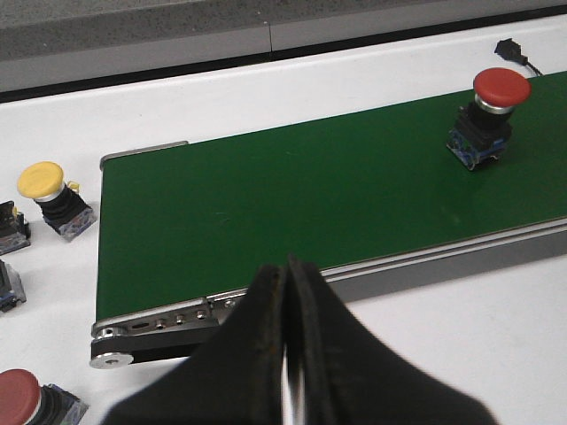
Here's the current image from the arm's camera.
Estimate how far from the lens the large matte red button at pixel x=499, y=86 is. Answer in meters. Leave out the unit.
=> 0.304
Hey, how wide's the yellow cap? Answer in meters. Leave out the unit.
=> 0.036
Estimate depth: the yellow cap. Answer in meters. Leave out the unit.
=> 0.368
